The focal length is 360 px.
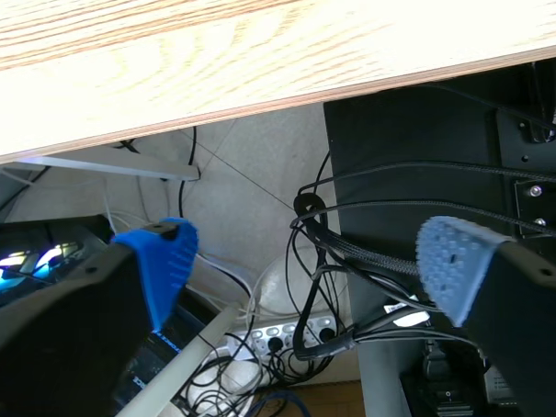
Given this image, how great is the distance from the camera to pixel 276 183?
87.4 cm

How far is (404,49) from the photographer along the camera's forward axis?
13.9cm

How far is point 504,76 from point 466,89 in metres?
0.035

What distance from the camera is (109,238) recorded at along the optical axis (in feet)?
2.829

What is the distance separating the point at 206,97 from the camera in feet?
0.500

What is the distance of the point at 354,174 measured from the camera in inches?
13.19

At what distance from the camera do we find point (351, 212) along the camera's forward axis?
368 millimetres

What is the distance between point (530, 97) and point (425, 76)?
0.826ft

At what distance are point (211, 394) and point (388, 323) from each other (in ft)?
2.365

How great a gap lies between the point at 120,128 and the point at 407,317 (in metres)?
0.300

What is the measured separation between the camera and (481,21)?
5.31 inches

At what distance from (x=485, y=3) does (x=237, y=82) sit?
9.8 cm

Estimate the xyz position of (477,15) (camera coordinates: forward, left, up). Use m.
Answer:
(0.135, -0.075, 0.072)

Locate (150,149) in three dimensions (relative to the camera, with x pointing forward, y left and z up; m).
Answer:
(0.923, 0.325, 0.151)

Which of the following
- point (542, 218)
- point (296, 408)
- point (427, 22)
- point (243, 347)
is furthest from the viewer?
point (243, 347)

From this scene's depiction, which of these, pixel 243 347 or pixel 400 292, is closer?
pixel 400 292

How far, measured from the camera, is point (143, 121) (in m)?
0.157

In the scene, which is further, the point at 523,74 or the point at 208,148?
the point at 208,148

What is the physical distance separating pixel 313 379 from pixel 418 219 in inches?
26.14

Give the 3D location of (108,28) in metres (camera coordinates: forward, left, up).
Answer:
(0.158, 0.074, 0.078)

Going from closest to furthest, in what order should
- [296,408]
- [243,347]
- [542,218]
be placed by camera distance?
[542,218] → [296,408] → [243,347]

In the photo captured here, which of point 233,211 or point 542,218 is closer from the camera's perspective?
point 542,218

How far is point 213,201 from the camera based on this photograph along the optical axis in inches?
35.49
